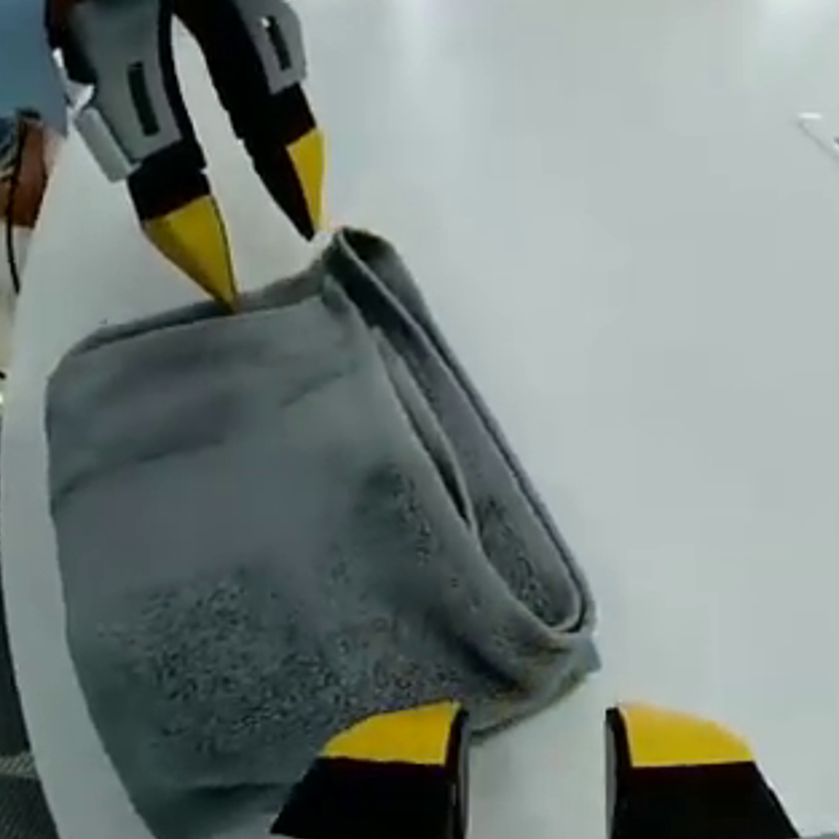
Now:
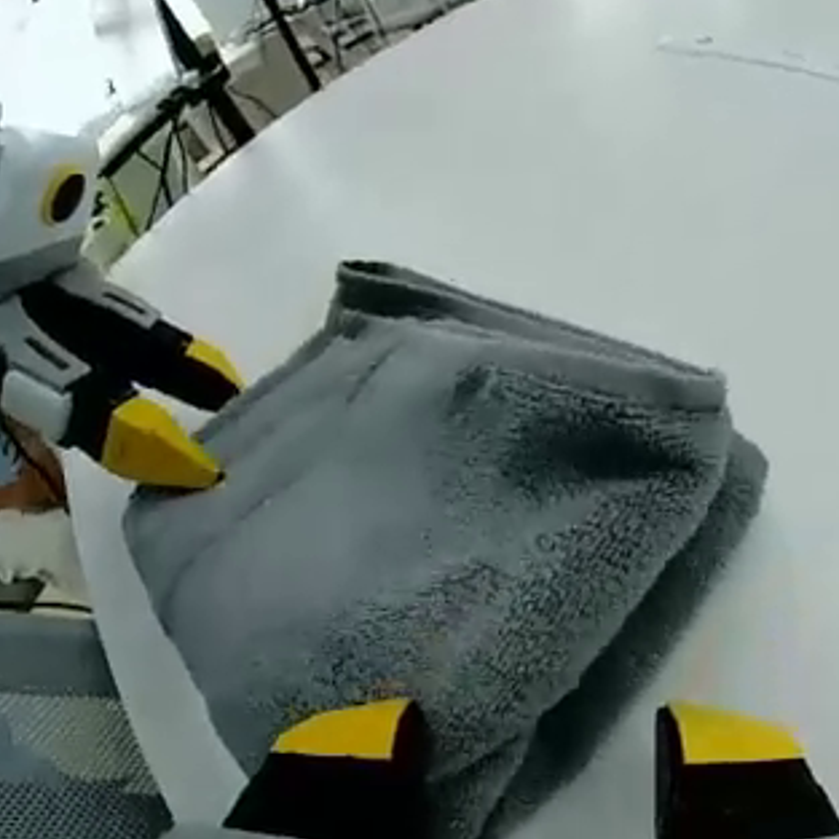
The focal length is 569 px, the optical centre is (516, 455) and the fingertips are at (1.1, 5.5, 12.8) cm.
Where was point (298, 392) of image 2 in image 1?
[256, 337]
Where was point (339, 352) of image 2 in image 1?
[309, 320]
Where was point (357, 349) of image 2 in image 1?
[323, 334]
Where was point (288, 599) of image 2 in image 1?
[166, 578]
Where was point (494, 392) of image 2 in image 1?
[398, 515]
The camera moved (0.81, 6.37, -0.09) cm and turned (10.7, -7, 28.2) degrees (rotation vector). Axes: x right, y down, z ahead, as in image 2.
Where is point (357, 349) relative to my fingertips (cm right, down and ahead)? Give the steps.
Same point in image 1: (323, 334)
Lens distortion: small
Without the rotation = (323, 334) rotated by (-10.7, 7, -28.2) degrees = (389, 524)
Shift in y = 524 - 349 = 175 px
Pixels from centre = 524 - 455 = 69 px
Depth = (focal length · move down - pixels from centre · move ahead) / shift = (569 · 6.37 - 69 · (-0.09)) / 175 = (3624.53 - (-6.21)) / 175 = 3630.74 / 175 = 20.7 cm
Right of the camera ≈ -6.0 cm
Down from the camera ≈ -4.0 cm
Offset = (right, down, depth) - fingertips = (-6.0, -4.0, 20.7) - (1.1, 5.5, 12.8) = (-7.1, -9.5, 7.9) cm
Between the fingers? no
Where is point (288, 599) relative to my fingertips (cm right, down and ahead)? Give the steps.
Same point in image 1: (166, 578)
Lens distortion: too large to triangulate
Depth by eye ≈ 14.6 cm
Right of the camera ≈ -6.4 cm
Down from the camera ≈ 4.0 cm
Offset = (right, down, depth) - fingertips = (-6.4, 4.0, 14.6) - (1.1, 5.5, 12.8) = (-7.5, -1.5, 1.8) cm
Between the fingers? no
